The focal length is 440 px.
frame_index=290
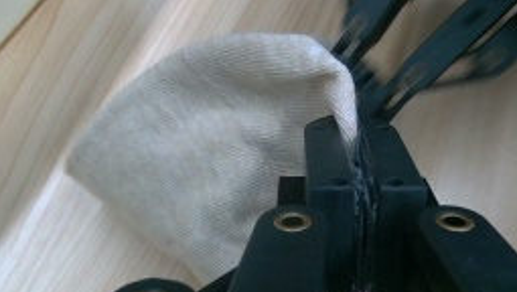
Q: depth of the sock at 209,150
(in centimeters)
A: Approximately 12.7 cm.
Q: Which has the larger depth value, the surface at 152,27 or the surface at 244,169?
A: The surface at 152,27.
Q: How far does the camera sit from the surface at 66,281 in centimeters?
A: Approximately 15.4 cm.
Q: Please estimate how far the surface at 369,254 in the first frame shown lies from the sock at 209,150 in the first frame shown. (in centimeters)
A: Approximately 5.8 cm.
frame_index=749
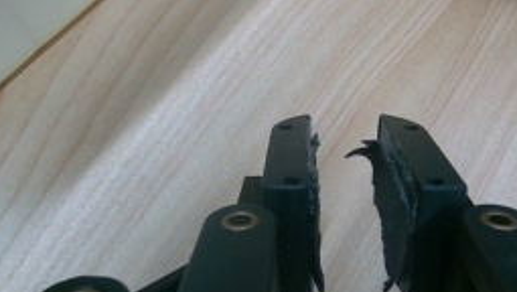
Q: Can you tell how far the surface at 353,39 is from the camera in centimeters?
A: Approximately 16.8 cm.
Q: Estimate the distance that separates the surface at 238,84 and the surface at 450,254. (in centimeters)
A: Approximately 10.3 cm.
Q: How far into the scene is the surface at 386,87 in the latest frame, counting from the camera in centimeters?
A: Approximately 16.1 cm.
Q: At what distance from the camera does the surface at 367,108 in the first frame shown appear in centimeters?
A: Approximately 13.6 cm.
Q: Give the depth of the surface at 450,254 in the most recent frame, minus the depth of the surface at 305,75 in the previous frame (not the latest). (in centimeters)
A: -3.0 cm.
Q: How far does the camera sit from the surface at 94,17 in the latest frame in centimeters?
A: Approximately 17.2 cm.
